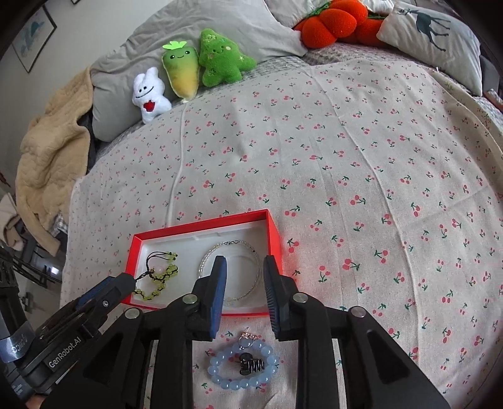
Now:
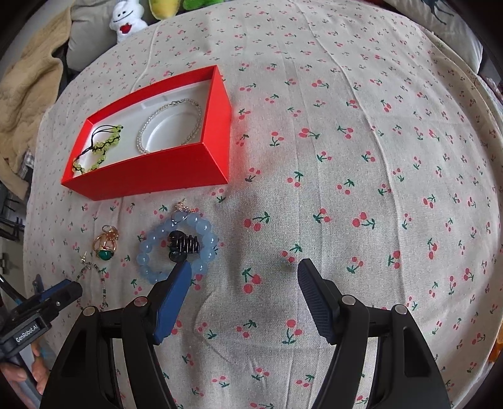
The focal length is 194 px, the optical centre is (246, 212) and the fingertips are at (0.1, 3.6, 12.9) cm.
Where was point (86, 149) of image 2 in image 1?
[143, 274]
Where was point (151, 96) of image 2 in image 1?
[202, 229]
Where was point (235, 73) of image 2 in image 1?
[277, 191]
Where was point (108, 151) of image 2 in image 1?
[167, 280]
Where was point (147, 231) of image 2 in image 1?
[215, 349]
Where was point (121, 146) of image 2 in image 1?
[181, 279]
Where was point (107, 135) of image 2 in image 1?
[163, 263]
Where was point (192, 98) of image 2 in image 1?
[247, 241]
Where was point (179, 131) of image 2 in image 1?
[240, 277]
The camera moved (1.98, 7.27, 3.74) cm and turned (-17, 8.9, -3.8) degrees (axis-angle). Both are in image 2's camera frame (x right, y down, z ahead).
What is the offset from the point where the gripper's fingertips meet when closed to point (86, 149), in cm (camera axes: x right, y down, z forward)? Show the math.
In image 1: (143, 274)
Lens distortion: too large to triangulate
Depth ~ 14.6 cm
Right of the camera ~ -17.1 cm
Down from the camera ~ -6.7 cm
Offset = (right, down, depth) - fingertips = (-17.1, -6.7, 14.6) - (0.1, 3.6, 12.9) = (-17.2, -10.3, 1.7) cm
Between the fingers? no
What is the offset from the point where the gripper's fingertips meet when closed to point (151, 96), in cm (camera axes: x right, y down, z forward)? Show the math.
In image 1: (202, 229)
Lens distortion: too large to triangulate
Depth ~ 15.3 cm
Right of the camera ~ -9.7 cm
Down from the camera ~ -11.8 cm
Offset = (right, down, depth) - fingertips = (-9.7, -11.8, 15.3) - (0.1, 3.6, 12.9) = (-9.8, -15.4, 2.4) cm
Between the fingers? no
